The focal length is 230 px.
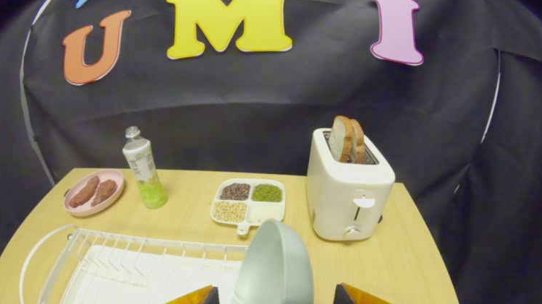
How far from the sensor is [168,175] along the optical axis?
25.34 inches

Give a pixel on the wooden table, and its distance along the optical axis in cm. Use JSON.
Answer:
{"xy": [411, 267], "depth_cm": 34.1}

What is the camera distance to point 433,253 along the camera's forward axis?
0.37 metres

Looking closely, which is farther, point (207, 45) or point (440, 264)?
point (207, 45)

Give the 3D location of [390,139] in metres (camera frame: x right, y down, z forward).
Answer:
(0.384, -0.066, 0.693)

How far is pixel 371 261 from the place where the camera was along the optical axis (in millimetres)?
363

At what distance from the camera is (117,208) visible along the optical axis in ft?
1.63

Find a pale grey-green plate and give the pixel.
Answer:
[273, 302]

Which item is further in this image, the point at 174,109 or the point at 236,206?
the point at 174,109

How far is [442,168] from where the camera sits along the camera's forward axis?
28.38 inches

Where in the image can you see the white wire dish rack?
(99,274)

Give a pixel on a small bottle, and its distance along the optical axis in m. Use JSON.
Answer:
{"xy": [143, 170], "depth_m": 0.454}

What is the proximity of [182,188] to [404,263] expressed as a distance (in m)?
0.57

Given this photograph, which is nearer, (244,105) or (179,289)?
(179,289)

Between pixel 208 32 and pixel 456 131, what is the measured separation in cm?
87.7

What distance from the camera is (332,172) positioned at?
373 millimetres

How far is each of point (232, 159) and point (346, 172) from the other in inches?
17.69

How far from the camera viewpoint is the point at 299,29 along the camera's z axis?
1.812ft

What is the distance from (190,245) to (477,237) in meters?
0.88

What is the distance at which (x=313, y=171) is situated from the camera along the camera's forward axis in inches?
19.34

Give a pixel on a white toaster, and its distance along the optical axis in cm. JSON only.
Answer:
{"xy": [350, 198], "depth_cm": 36.5}

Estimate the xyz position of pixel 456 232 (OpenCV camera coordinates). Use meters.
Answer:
(0.730, 0.308, 0.643)
